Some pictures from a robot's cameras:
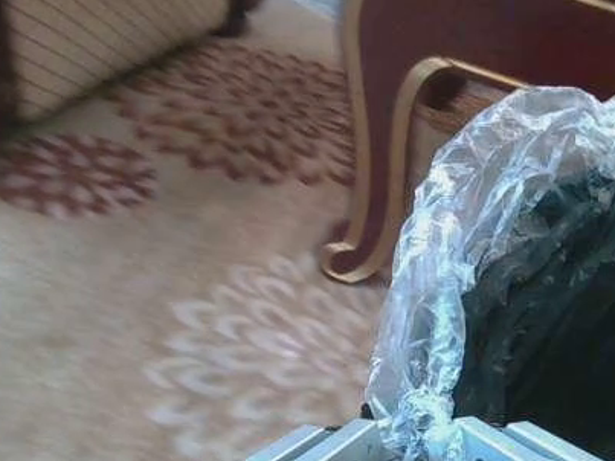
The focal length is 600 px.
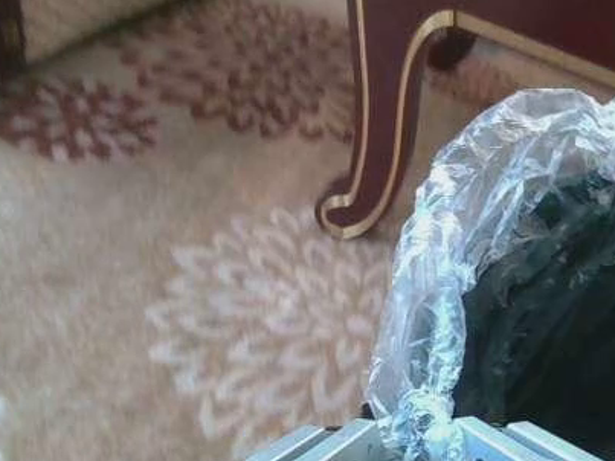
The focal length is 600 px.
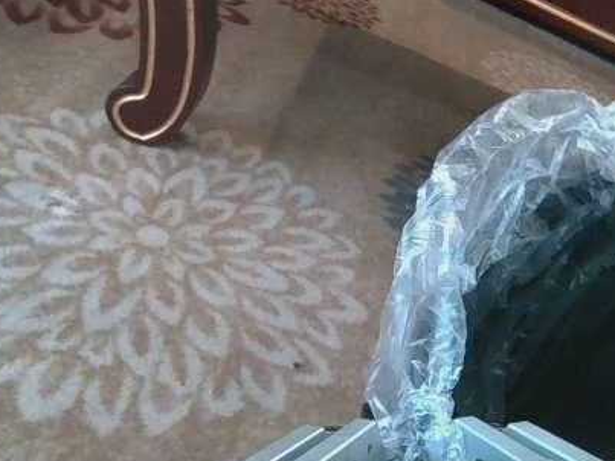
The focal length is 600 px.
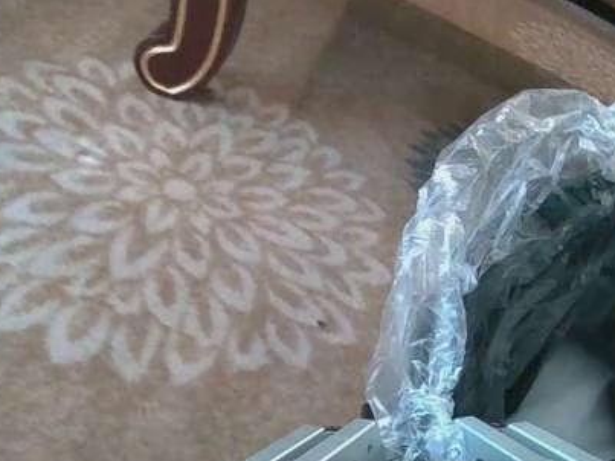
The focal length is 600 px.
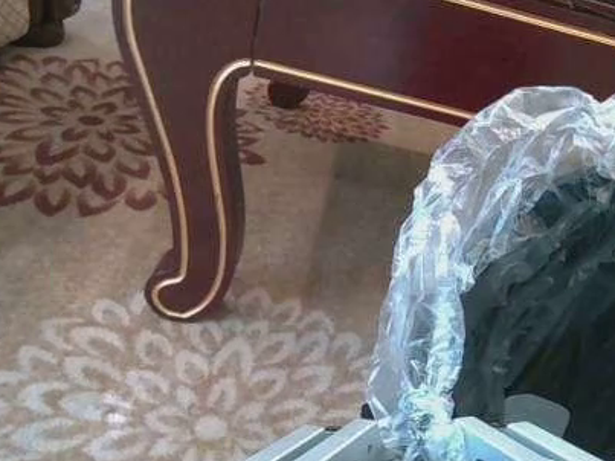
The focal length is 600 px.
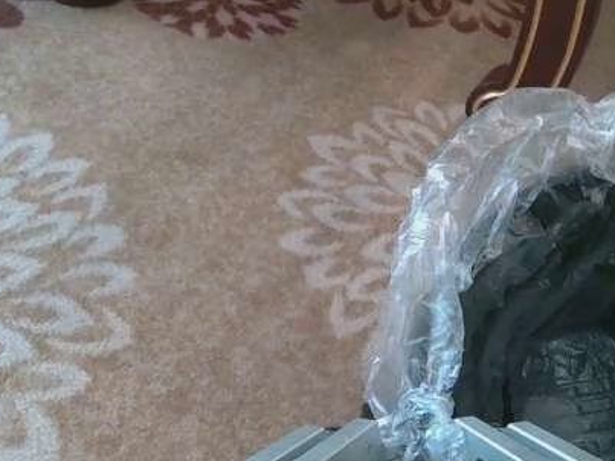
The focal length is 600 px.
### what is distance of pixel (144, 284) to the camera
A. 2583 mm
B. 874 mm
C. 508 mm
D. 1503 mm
C.

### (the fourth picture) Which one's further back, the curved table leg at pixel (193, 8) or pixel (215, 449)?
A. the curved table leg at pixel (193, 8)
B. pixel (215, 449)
A.

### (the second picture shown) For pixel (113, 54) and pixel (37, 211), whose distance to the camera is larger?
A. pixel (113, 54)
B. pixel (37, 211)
A.

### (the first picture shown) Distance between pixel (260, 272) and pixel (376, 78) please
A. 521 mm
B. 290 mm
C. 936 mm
B.

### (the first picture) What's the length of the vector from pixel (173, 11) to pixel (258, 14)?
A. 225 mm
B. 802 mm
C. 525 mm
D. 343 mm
C.

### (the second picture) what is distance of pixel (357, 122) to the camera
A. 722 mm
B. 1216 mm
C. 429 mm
A.

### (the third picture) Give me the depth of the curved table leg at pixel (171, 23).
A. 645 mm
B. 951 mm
A.

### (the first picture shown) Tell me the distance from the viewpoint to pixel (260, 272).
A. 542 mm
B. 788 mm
B.

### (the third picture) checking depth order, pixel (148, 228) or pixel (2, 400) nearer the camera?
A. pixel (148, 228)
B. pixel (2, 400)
B.

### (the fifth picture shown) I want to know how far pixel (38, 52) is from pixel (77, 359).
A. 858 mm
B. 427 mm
A.

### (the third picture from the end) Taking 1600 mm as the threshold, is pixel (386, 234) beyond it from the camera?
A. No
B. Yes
A.

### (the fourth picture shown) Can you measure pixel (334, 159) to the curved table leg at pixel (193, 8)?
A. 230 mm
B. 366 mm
A.

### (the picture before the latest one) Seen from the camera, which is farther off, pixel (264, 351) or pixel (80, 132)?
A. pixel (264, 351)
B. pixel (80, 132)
B.

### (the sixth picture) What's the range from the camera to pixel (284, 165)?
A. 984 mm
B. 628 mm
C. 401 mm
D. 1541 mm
B.

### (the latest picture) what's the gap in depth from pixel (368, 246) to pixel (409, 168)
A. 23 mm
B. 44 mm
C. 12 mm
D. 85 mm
D.

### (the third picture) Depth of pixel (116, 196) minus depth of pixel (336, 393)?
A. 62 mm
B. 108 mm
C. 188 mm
B.

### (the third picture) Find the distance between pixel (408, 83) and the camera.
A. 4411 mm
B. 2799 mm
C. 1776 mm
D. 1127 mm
D.

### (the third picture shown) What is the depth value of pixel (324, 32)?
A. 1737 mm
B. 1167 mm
B.

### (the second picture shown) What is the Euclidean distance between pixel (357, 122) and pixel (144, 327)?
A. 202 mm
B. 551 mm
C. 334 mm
C.

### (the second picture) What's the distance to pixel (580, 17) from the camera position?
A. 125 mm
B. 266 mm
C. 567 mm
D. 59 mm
C.

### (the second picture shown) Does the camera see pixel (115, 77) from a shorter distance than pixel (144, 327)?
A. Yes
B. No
B.

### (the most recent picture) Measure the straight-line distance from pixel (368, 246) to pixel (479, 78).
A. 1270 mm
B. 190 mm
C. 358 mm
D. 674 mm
C.

